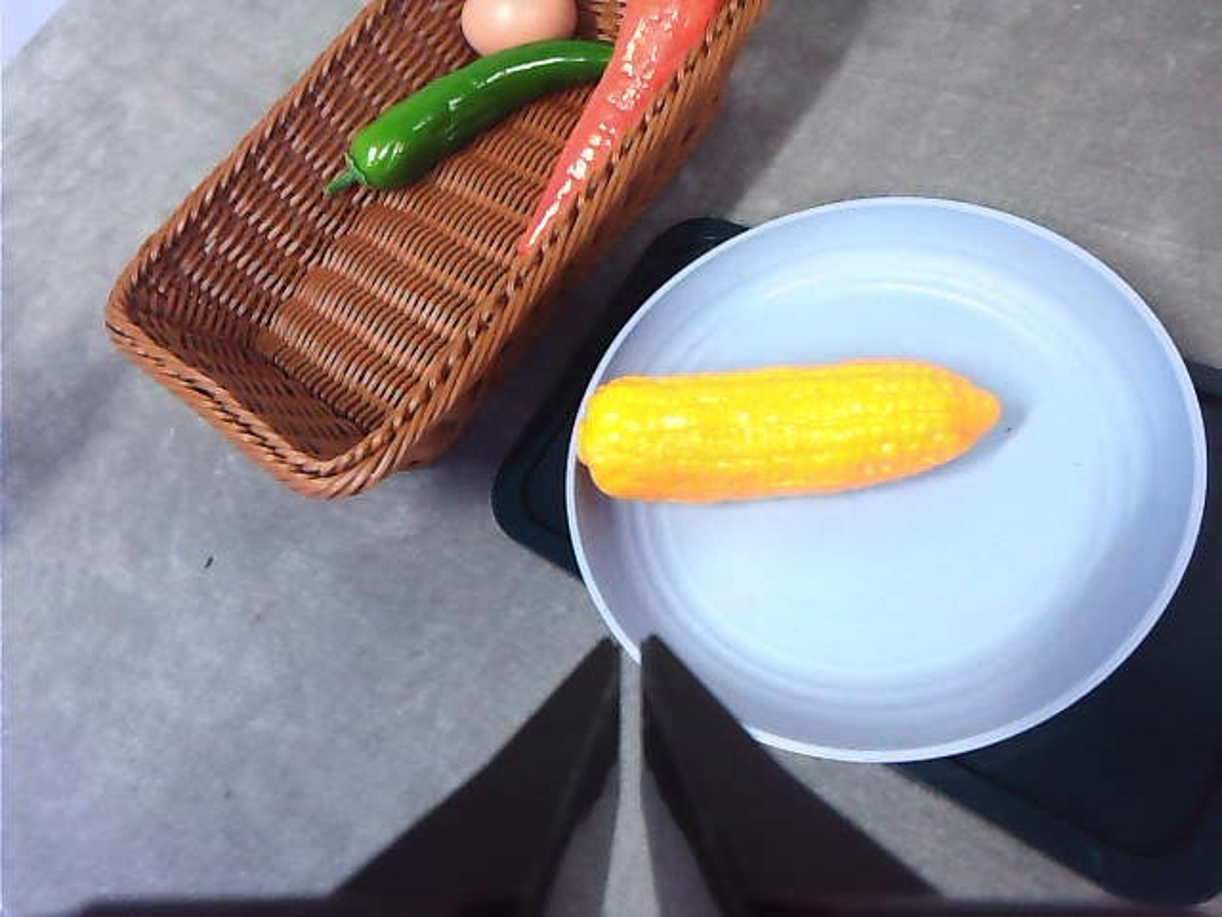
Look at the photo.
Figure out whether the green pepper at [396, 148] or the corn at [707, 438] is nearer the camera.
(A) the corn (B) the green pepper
(A)
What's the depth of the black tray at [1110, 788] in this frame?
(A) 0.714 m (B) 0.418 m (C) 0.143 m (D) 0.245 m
(D)
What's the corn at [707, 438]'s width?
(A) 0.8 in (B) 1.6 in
(B)
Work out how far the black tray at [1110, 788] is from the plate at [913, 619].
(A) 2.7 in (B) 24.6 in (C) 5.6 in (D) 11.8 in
(A)
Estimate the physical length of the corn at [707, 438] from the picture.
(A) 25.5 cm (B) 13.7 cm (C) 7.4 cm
(B)
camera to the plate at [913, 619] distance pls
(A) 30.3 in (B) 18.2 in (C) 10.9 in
(C)
